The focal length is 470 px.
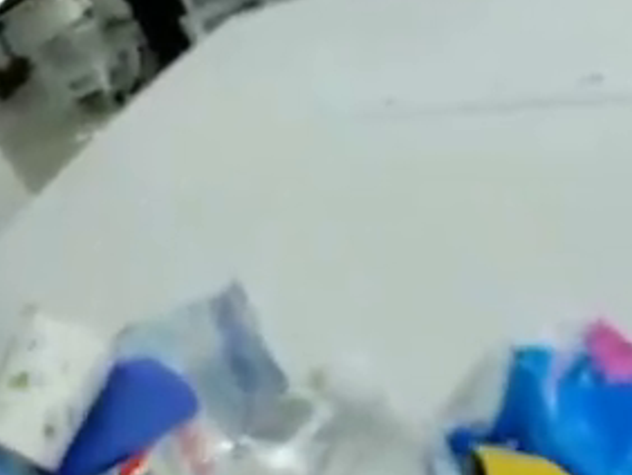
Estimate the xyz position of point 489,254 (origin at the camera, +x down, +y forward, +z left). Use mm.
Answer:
(9, 264, -102)

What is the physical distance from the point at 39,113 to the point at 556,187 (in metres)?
4.994

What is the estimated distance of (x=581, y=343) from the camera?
0.180 m

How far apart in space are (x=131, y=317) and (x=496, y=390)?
0.259 meters

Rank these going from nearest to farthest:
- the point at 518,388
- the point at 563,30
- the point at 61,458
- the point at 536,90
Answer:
the point at 518,388 → the point at 61,458 → the point at 536,90 → the point at 563,30

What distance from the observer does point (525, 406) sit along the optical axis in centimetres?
16.3

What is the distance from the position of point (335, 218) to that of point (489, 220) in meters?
0.109

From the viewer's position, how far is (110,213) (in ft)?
1.545

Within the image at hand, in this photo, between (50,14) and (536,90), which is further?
(50,14)

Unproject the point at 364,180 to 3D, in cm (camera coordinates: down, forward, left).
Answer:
(-4.3, 35.8, -3.7)

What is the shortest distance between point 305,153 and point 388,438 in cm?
27.5

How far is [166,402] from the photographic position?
242 millimetres

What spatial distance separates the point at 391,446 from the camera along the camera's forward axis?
0.198m

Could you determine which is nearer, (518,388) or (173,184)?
(518,388)

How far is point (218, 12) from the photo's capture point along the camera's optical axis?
2.454m

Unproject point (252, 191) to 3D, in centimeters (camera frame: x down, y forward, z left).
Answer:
(-3.9, 40.1, 5.4)

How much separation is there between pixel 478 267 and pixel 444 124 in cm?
16.2

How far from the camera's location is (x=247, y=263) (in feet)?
1.086

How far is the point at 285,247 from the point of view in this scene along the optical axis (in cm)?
33.1

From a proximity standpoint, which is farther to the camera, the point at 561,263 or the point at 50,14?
the point at 50,14

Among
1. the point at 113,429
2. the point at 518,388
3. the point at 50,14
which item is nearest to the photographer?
the point at 518,388

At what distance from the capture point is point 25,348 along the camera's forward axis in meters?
0.213

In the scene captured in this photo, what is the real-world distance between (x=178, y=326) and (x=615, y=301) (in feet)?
0.843
